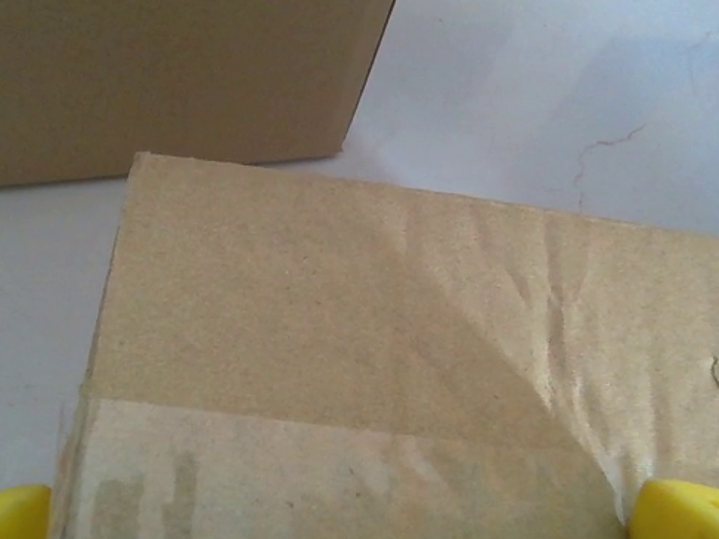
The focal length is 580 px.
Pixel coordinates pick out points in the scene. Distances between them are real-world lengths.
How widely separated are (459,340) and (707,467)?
4.9cm

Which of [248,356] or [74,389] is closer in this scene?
[248,356]

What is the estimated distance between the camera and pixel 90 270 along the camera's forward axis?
24.4cm

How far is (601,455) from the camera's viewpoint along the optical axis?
0.10 meters

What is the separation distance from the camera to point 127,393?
87 millimetres

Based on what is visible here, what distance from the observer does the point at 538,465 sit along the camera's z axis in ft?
0.31

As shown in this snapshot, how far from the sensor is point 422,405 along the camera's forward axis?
96 millimetres

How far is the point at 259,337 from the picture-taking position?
0.10 m

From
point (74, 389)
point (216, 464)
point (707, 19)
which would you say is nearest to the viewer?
point (216, 464)

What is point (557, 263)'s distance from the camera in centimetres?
11.8

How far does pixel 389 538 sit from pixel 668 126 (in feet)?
1.33

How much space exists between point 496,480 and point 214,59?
19.2 cm

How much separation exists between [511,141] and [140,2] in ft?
0.76

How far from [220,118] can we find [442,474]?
205 mm

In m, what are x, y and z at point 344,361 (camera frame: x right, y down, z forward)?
(-0.003, 0.015, 0.097)

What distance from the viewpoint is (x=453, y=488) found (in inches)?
3.55

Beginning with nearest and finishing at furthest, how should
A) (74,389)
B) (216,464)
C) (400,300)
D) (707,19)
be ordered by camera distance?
(216,464) → (400,300) → (74,389) → (707,19)

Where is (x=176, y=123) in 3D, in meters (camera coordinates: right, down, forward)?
(-0.078, -0.062, 0.247)

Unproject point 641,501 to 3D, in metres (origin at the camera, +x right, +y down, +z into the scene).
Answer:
(0.045, 0.037, 0.091)

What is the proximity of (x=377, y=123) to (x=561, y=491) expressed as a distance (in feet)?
0.88

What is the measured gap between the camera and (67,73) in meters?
0.21

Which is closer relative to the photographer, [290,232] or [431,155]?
[290,232]

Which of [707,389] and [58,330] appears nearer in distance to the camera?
[707,389]
